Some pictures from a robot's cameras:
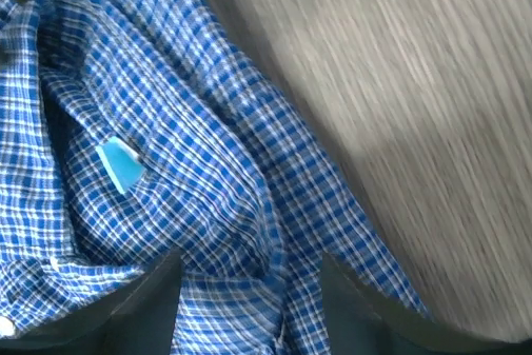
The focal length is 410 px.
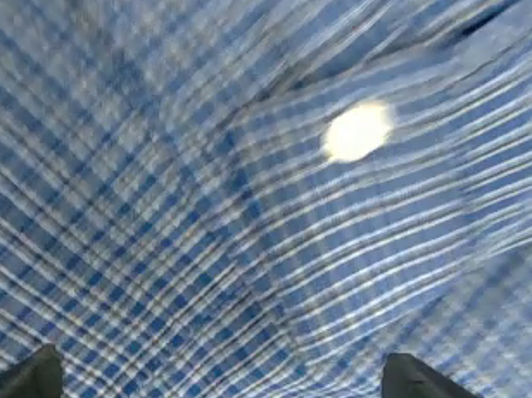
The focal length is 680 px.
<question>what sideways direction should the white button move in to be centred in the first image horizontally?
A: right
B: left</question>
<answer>A</answer>
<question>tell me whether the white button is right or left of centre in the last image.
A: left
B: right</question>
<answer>B</answer>
